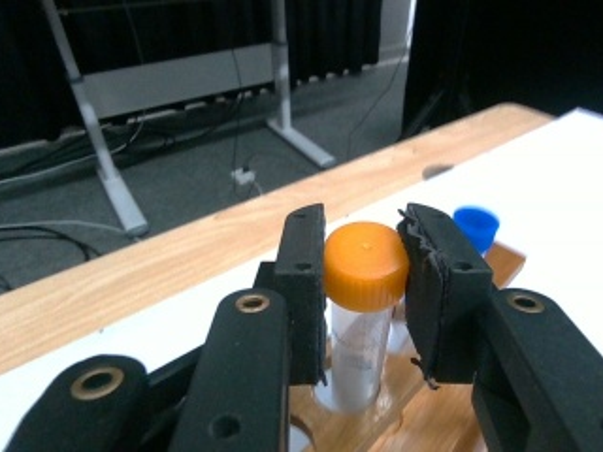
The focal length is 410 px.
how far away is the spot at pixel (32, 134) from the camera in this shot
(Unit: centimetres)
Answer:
That's 177.0 centimetres.
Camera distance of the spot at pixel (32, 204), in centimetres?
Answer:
The camera is 147.8 centimetres from the spot at pixel (32, 204).
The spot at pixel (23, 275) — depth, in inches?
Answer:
Estimated at 47.4 inches.
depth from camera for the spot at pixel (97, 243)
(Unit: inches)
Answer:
Somewhere near 51.3 inches.
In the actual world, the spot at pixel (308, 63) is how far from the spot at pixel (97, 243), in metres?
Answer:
It's about 1.485 metres.
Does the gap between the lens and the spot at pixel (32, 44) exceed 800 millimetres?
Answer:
yes
